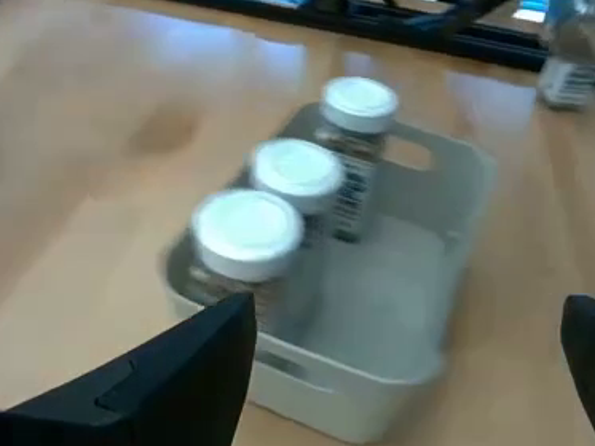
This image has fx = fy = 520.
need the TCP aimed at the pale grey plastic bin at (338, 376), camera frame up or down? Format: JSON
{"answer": "down"}
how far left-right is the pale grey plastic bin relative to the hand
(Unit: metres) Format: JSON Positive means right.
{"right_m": -0.015}
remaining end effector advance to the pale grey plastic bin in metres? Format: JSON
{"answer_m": 0.093}
